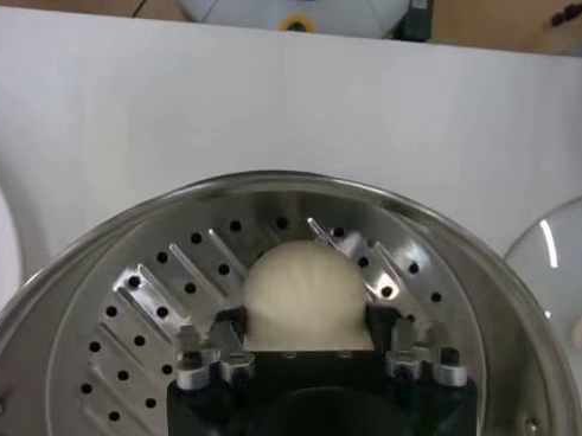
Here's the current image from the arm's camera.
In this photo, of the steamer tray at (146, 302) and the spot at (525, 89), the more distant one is the spot at (525, 89).
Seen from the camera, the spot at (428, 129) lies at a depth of 39.0 centimeters.
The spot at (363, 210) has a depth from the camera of 23.7 centimeters.
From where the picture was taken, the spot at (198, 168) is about 37.3 centimeters away.
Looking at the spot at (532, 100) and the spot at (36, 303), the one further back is the spot at (532, 100).
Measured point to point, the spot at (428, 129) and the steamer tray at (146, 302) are 30.6 centimeters apart.
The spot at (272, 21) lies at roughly 84.8 centimeters from the camera.
